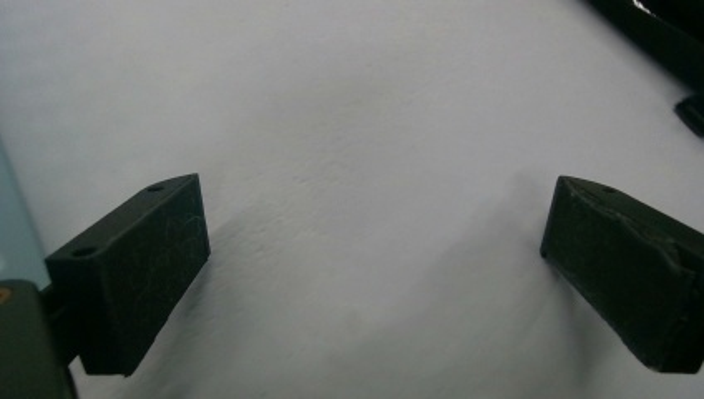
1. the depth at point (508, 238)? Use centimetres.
10.2cm.
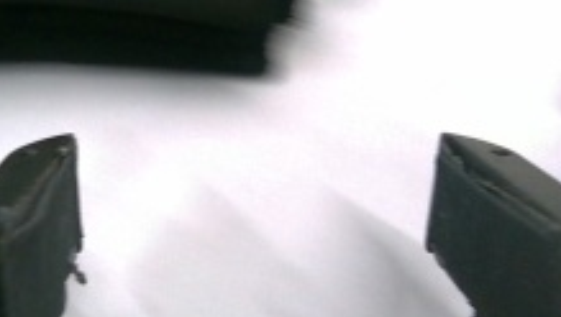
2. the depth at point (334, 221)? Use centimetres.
12.7cm.
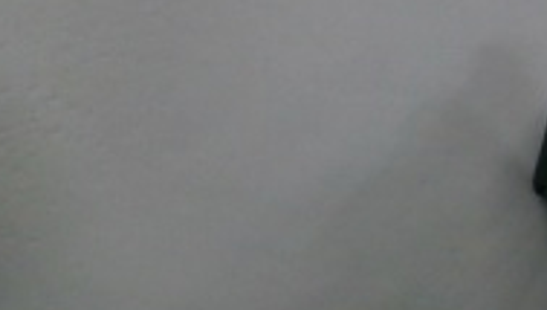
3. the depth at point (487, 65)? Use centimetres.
11.2cm.
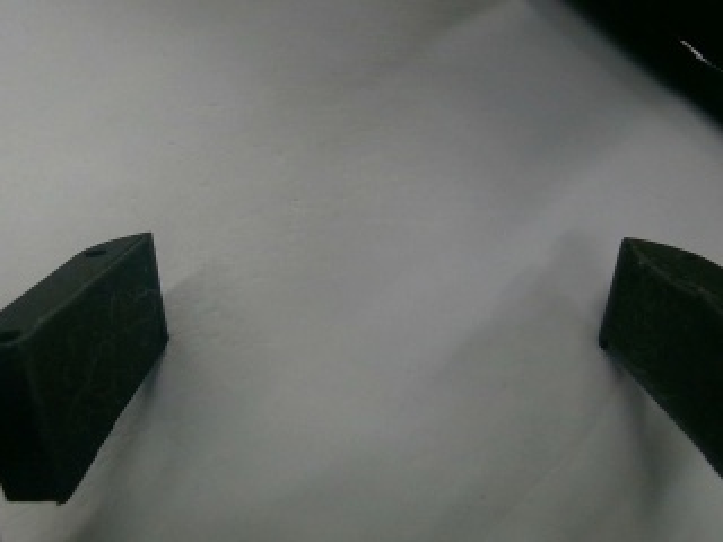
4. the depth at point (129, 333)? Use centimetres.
7.8cm.
